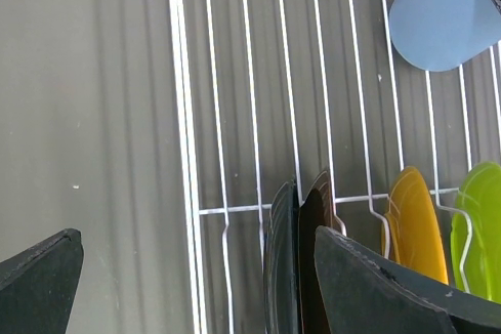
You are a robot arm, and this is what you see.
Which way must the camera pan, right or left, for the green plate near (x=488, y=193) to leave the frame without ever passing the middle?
left
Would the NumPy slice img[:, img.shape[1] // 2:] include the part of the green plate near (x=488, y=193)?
yes
